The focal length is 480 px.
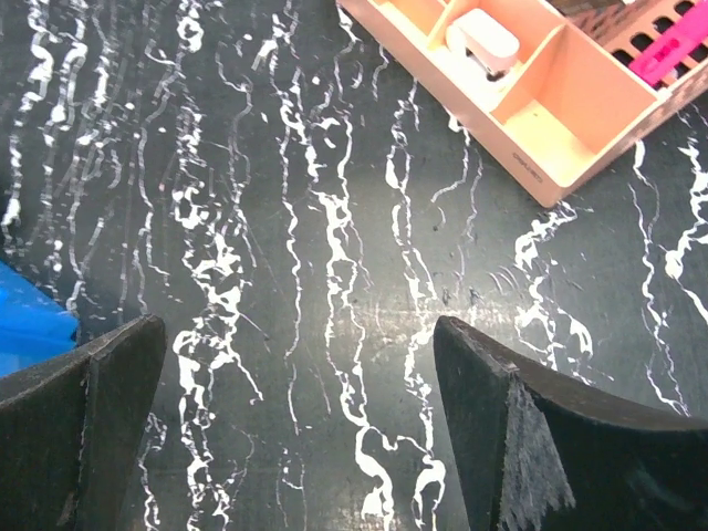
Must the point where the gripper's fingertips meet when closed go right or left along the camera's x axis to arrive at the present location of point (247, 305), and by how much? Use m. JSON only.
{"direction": "left", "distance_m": 0.072}

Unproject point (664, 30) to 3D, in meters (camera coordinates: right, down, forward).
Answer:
(0.260, -0.198, 0.421)

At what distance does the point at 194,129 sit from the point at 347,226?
0.592 ft

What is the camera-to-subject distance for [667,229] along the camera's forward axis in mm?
382

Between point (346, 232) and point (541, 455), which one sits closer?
point (541, 455)

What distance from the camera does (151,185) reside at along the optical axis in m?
0.437

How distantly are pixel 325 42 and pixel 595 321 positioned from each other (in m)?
0.341

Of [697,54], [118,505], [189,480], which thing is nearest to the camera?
[118,505]

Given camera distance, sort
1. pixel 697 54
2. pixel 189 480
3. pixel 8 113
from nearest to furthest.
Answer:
1. pixel 189 480
2. pixel 697 54
3. pixel 8 113

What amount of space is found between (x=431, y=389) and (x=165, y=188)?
0.968ft

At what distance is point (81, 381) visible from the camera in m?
0.093

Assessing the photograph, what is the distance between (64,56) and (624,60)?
0.543m

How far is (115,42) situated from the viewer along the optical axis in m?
0.487

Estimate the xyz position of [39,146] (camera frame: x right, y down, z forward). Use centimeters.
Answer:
(-31.9, -12.1, 46.2)

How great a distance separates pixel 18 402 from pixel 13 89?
554 mm

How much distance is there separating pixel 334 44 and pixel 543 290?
0.960 feet

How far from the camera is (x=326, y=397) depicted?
14.66 inches

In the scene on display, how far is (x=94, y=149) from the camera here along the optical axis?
45.4cm

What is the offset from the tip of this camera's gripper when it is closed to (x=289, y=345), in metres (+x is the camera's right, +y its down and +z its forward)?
(-0.035, 0.046, 0.238)

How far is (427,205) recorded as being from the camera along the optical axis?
40.6 centimetres

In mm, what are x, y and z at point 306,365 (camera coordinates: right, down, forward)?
(-38, 80, 380)

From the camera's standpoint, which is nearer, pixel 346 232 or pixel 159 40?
pixel 346 232

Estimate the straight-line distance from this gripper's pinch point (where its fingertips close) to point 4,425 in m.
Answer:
0.087

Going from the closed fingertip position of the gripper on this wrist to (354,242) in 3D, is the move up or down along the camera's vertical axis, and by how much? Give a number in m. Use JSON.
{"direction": "up", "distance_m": 0.038}

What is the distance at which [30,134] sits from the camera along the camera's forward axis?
46.8 centimetres

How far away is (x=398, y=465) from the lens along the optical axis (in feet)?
1.166

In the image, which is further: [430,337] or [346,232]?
[346,232]
